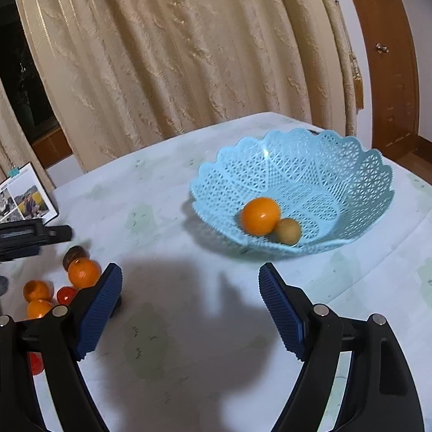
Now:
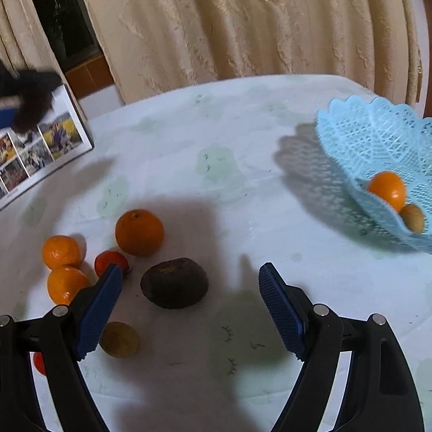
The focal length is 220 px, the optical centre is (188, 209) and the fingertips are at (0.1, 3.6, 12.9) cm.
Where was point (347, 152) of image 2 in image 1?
[238, 189]
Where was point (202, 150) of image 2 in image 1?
[132, 209]
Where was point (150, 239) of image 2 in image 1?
[90, 278]
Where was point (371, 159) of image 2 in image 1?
[266, 188]
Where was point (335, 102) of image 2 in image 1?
[223, 150]
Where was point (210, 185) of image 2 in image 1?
[133, 236]
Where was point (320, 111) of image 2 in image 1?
[205, 163]
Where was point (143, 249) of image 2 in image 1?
[85, 284]
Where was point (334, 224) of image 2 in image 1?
[219, 249]
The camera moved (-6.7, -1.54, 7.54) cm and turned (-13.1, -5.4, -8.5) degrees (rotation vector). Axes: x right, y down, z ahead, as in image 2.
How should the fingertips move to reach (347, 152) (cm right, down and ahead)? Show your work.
In image 1: (238, 189)
Lens distortion: too large to triangulate
Depth by eye ~ 17.3 cm
Right of the camera ~ 16.0 cm
Down from the camera ~ -5.8 cm
From the fingertips = (right, down, depth) - fingertips = (16.0, -5.8, 17.3) - (0.1, 3.6, 12.9) = (15.9, -9.4, 4.4) cm
Between the fingers? no
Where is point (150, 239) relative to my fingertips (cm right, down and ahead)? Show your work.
In image 1: (90, 278)
Lens distortion: too large to triangulate
Depth by eye ~ 16.2 cm
Right of the camera = (x - centre x) * depth / focal length = (150 - 188) * 16.2 / 220 = -2.8 cm
Down from the camera = (y - centre y) * depth / focal length = (239 - 209) * 16.2 / 220 = 2.2 cm
From the fingertips = (right, down, depth) - fingertips = (-2.8, 2.2, 16.2) - (0.1, 3.6, 12.9) = (-2.9, -1.4, 3.3) cm
Between the fingers? no
